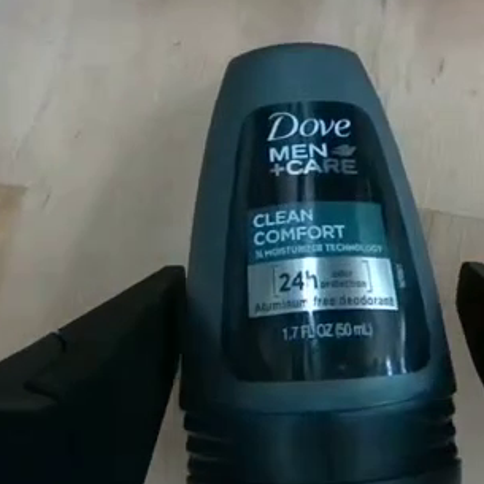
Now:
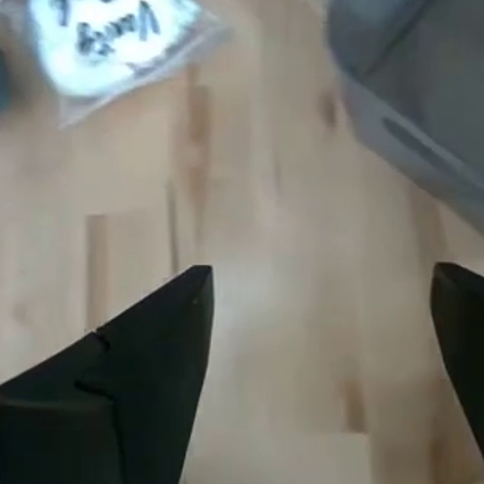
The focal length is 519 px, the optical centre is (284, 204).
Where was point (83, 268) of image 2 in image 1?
hidden
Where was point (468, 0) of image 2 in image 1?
out of view
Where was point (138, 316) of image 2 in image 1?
on the gripper
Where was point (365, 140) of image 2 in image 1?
out of view
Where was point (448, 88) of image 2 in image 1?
out of view
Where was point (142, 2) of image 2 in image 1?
out of view
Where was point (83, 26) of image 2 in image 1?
out of view
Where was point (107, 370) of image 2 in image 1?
on the gripper
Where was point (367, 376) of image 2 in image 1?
out of view
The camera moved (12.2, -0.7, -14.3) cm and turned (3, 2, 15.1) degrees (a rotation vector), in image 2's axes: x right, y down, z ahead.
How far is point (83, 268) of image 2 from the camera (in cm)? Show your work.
In image 1: hidden, so can't triangulate
Depth by eye ≈ 26.0 cm
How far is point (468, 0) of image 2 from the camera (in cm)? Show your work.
In image 1: out of view, so can't triangulate
Depth by eye ≈ 26.7 cm
